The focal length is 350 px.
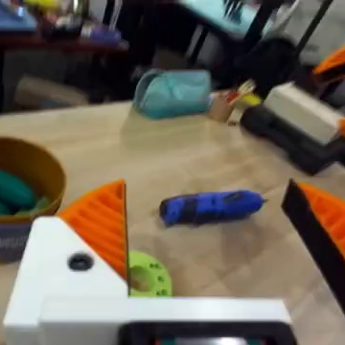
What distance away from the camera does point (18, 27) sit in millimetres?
1113

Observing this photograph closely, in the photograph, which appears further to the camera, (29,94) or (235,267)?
(29,94)

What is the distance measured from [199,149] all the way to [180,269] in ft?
1.108

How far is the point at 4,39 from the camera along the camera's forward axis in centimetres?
108.2

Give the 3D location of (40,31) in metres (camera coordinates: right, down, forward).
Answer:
(-0.477, -0.510, 1.220)

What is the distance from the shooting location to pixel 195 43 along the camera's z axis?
118.65 inches

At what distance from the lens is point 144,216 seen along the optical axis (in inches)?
21.57

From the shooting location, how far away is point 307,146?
2.839 feet

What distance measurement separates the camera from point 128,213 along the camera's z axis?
53.7 cm

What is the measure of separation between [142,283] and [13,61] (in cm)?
235.7

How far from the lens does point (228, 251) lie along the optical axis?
1.852 feet

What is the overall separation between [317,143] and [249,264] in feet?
1.456

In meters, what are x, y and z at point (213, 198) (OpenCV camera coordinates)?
(0.065, 0.042, 0.588)

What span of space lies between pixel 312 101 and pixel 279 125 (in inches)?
4.22

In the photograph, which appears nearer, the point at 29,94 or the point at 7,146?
the point at 7,146

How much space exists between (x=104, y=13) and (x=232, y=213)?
7.721 ft

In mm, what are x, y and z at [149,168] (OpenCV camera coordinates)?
(-45, -8, 653)

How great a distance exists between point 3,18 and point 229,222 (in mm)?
1021

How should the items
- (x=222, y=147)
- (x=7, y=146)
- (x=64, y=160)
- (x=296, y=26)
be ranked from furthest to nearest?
(x=296, y=26) → (x=222, y=147) → (x=64, y=160) → (x=7, y=146)

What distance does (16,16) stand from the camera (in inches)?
46.02

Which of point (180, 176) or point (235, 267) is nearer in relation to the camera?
point (235, 267)

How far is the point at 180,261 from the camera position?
0.508 meters

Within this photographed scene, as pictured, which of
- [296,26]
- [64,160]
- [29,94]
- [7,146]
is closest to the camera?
[7,146]
